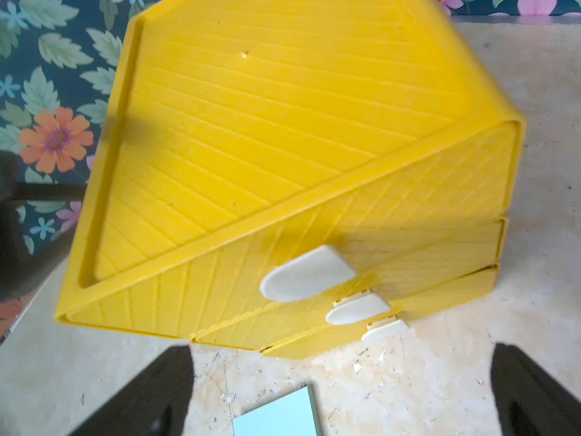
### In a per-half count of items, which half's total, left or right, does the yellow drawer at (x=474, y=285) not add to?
left

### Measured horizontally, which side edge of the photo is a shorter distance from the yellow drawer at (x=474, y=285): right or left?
right

